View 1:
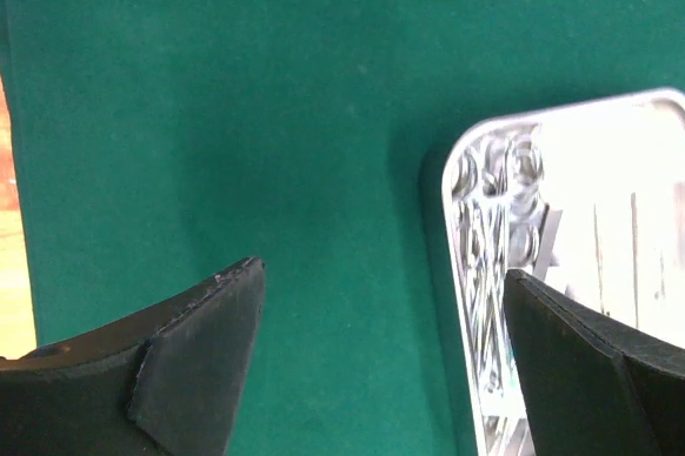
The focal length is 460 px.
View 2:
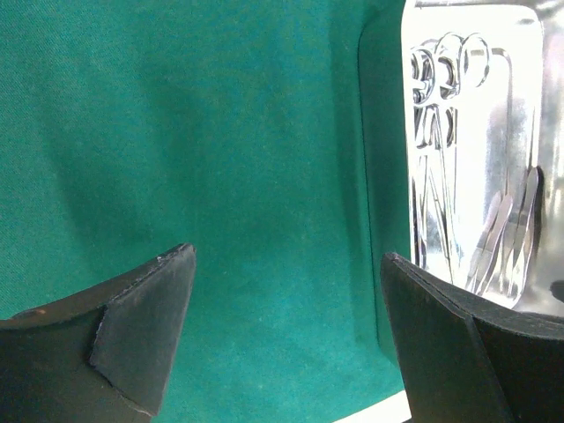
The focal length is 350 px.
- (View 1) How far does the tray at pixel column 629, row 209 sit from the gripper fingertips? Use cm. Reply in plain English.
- About 22.1 cm straight-line.
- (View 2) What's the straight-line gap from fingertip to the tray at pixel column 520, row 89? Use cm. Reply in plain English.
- That's about 20.5 cm.
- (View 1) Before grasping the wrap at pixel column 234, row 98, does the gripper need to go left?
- Yep
